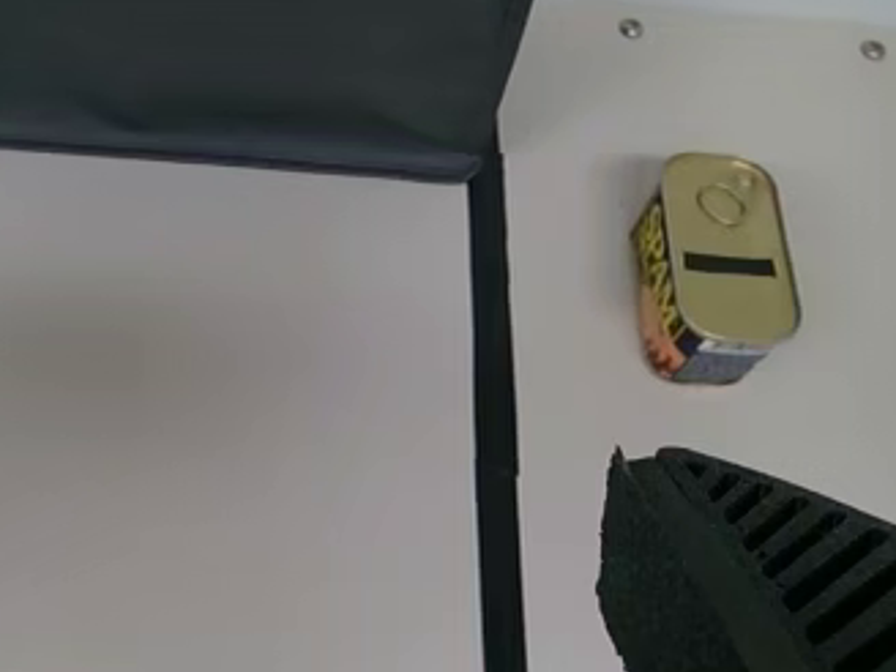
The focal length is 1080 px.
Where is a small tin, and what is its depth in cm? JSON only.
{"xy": [708, 239], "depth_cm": 47.9}
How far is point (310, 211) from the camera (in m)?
0.524
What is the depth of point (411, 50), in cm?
46.7
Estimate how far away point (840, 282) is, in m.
0.530
